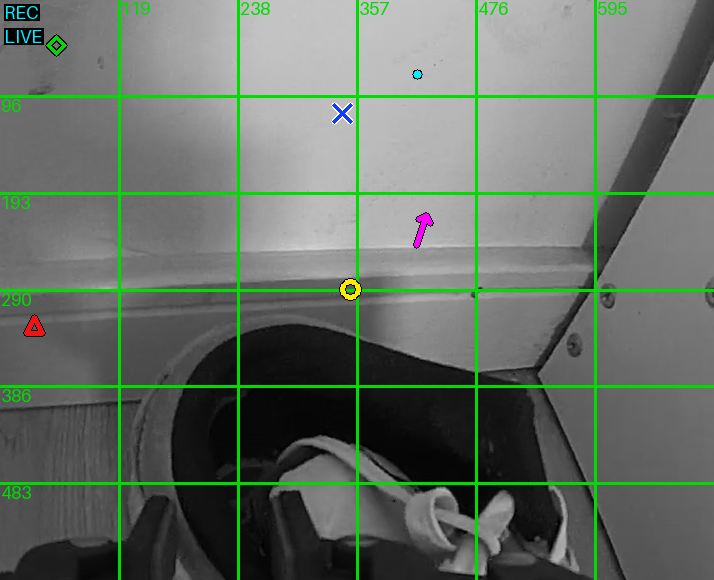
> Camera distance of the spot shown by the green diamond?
7.2 in
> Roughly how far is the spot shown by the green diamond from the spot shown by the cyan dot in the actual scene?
4.4 in
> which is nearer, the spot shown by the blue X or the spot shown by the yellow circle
the spot shown by the blue X
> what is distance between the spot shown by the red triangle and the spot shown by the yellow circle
4.5 in
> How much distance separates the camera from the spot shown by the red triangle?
9.2 in
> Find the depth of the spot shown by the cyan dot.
8.9 in
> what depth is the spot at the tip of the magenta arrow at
10.6 in
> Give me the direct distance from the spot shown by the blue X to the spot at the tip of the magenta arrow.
2.2 in
